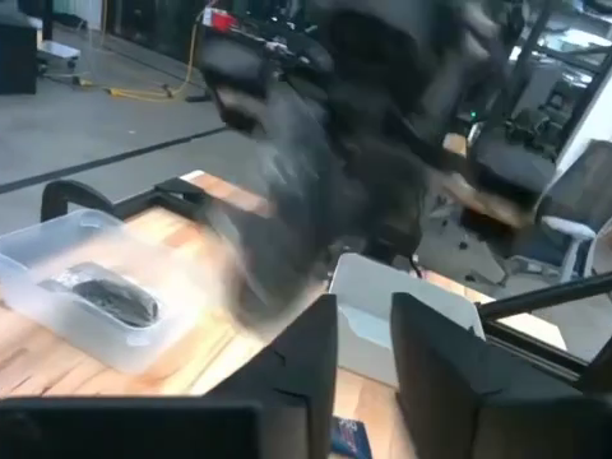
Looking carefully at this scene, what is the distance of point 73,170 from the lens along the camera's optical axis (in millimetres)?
2658

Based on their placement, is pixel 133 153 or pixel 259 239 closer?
pixel 259 239

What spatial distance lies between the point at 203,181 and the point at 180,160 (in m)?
2.624

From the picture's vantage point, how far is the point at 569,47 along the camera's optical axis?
316.7cm

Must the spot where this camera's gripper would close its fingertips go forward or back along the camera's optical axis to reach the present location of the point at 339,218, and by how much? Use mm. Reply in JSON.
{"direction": "forward", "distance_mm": 84}

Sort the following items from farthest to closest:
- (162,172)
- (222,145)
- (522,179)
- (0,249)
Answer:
(222,145) > (162,172) > (0,249) > (522,179)

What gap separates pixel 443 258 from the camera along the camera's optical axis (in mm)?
2637

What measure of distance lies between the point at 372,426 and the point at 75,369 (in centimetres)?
29.2

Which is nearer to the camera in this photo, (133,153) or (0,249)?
(0,249)

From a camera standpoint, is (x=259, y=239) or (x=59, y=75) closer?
(x=259, y=239)

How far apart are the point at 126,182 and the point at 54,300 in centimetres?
249.4

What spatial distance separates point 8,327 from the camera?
0.407 m

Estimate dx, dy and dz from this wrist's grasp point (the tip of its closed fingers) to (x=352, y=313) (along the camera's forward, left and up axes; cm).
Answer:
(47.2, -5.0, -9.8)

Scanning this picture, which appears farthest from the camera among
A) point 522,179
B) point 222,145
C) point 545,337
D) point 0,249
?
point 222,145

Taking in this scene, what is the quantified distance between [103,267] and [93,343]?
0.320 ft

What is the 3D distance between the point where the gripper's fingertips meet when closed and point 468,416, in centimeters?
5.0

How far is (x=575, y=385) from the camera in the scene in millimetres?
568

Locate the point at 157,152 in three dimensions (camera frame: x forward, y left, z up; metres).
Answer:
(3.295, 1.152, 0.602)

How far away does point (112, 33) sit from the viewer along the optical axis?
5334 mm

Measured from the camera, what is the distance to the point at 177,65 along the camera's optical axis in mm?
5269

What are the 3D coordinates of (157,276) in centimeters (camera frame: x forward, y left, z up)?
(51.9, 18.2, -5.7)

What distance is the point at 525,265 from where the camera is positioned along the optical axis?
2.052 m

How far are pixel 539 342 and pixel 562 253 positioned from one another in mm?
1736

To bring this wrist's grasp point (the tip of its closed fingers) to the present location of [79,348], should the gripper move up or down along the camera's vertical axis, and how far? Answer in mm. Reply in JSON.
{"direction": "down", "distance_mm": 95}

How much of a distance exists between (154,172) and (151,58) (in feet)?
10.175

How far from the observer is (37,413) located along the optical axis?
3.6 cm

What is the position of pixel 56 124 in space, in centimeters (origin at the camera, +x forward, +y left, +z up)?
(318.1, 185.3, 78.5)
